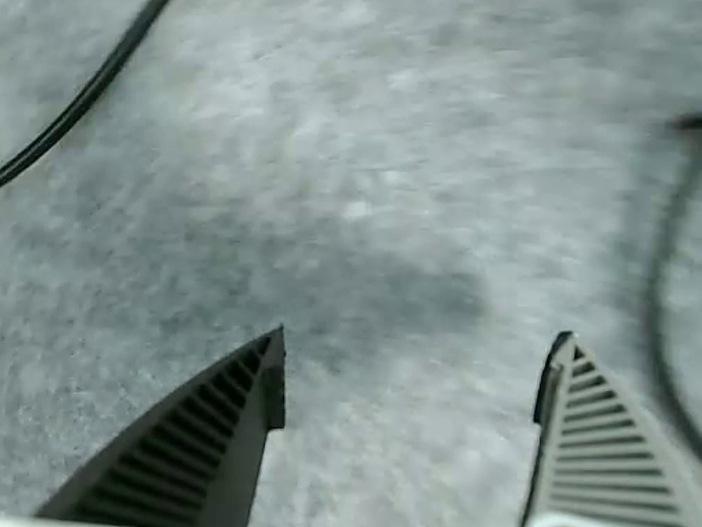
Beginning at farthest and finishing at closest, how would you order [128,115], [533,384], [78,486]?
[128,115]
[533,384]
[78,486]

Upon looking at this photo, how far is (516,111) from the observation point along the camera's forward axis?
157 mm

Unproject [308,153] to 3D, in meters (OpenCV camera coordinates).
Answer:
(-0.011, -0.029, 0.162)

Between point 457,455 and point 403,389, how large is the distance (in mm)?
20

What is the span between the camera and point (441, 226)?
15.6 cm

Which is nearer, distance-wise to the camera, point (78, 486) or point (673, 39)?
point (78, 486)

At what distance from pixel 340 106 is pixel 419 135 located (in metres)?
0.022

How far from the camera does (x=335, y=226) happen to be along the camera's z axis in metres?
0.159

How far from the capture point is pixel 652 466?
89 millimetres

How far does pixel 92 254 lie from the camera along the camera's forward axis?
0.167 meters

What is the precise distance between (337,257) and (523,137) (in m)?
0.054

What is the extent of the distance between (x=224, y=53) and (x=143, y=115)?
28 millimetres

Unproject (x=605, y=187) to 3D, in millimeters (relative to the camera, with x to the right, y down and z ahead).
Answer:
(60, -18, 151)

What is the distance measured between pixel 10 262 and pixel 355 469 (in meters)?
0.109

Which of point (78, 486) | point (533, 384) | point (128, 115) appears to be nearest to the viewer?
point (78, 486)

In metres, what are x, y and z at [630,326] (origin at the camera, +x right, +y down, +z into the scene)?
(0.063, 0.014, 0.146)

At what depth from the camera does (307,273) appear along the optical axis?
0.523 ft

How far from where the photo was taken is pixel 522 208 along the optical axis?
0.502 feet

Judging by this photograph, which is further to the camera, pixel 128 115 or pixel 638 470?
pixel 128 115

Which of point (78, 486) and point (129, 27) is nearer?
point (78, 486)

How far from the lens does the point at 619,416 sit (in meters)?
0.100

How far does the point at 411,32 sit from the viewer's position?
16.2cm

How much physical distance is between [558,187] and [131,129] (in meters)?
0.112
